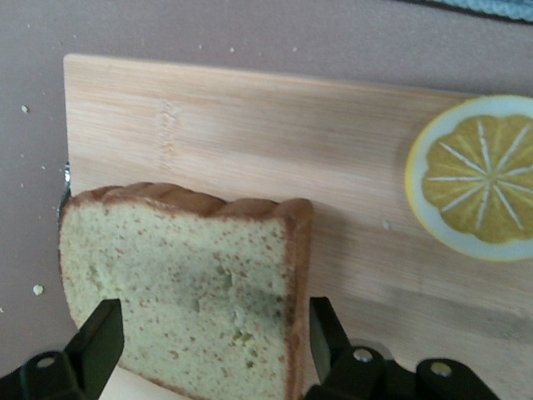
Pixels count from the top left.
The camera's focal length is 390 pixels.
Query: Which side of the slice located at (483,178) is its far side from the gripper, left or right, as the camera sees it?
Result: Right.
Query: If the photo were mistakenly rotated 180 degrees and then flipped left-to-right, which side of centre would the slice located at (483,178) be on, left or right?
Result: Right.
